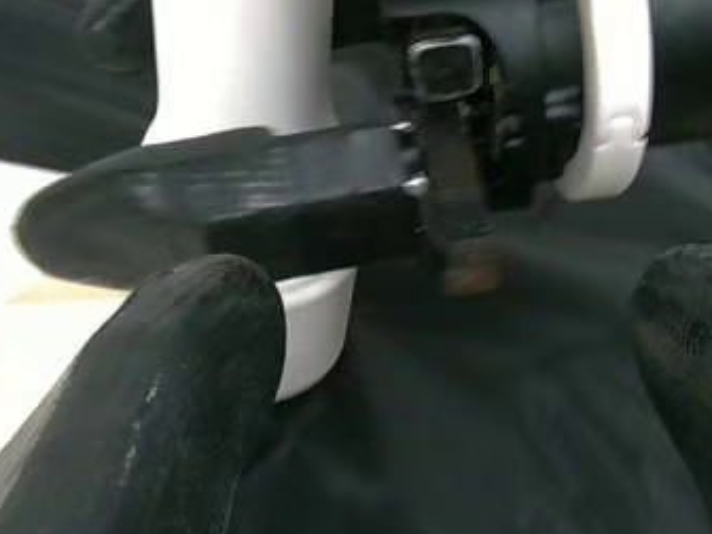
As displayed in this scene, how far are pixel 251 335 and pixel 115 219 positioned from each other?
6.7 centimetres

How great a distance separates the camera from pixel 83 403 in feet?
0.222

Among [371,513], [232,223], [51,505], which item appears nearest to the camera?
[51,505]

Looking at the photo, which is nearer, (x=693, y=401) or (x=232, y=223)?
(x=693, y=401)

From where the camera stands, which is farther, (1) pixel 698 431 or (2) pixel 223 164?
(2) pixel 223 164

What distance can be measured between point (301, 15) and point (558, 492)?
5.21 inches

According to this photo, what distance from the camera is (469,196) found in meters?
0.148

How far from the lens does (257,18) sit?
0.522ft

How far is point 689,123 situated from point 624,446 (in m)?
0.096

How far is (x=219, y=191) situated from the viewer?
0.145 metres

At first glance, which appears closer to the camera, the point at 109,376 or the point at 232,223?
the point at 109,376

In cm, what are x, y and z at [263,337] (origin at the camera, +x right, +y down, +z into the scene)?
(-1.0, 0.8, 9.4)

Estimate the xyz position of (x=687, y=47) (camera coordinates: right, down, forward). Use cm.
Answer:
(6.2, -4.1, 15.6)

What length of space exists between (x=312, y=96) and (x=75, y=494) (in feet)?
0.403

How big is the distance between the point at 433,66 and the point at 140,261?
2.41 inches

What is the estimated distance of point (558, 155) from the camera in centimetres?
15.7

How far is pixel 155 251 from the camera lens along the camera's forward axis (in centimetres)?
14.9

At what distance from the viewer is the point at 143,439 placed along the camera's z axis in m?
0.065

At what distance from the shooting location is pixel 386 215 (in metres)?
0.150

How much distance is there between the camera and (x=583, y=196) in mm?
163

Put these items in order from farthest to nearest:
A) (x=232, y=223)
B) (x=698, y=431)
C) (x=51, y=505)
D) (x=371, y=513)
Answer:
1. (x=371, y=513)
2. (x=232, y=223)
3. (x=698, y=431)
4. (x=51, y=505)

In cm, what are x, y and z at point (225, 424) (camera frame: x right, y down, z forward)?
(-1.2, 1.4, 8.0)

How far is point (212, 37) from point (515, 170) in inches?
2.44
